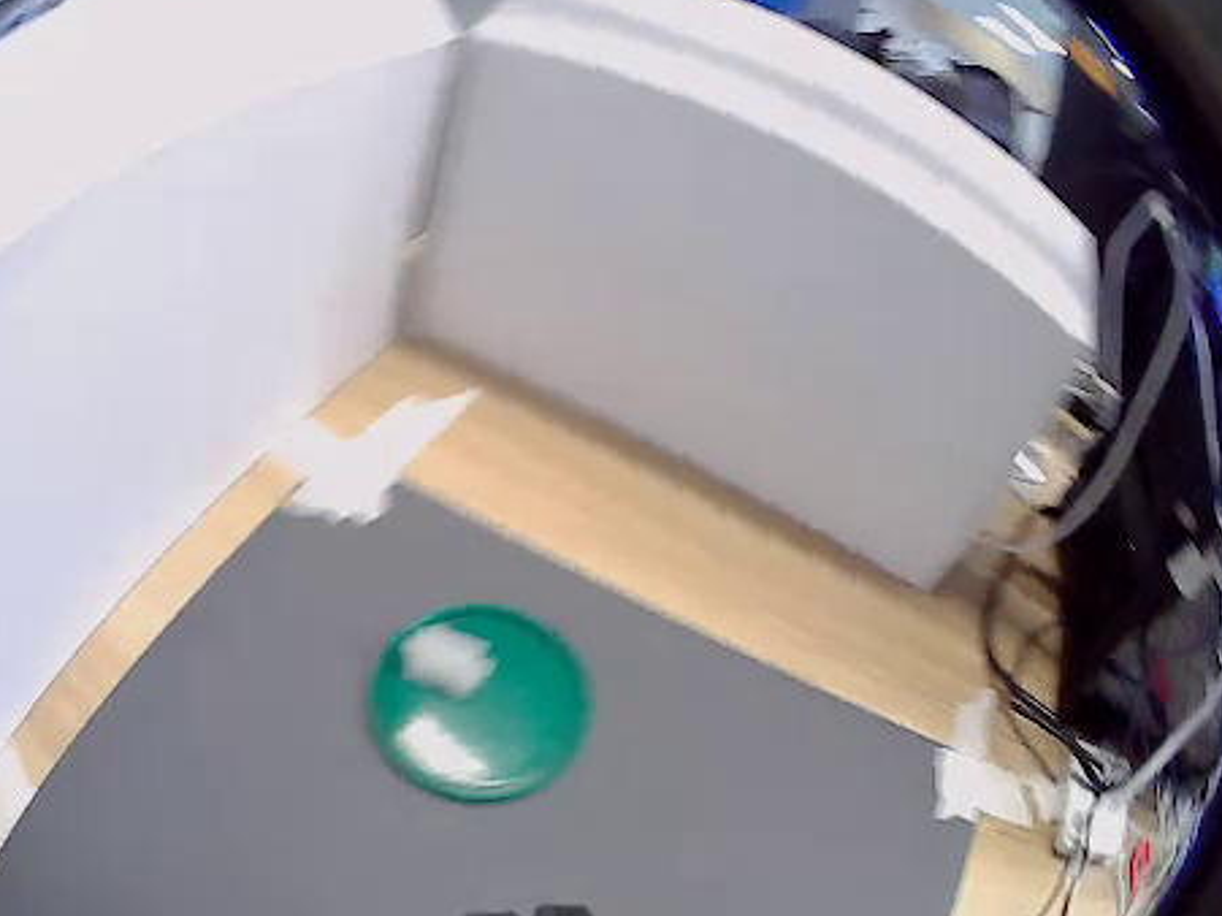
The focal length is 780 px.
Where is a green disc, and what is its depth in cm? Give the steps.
Location: (494, 743)
Edges: (372, 703), (586, 703)
Apparent size = 586 − 372 = 214 px
Physical size ≈ 8.5 cm
Depth = focal length × physical size ÷ apparent size = 780 × 8.5 ÷ 214 = 31.0 cm
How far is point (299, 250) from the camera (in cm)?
30.7
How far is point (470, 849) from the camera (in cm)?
25.7
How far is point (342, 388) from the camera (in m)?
0.411
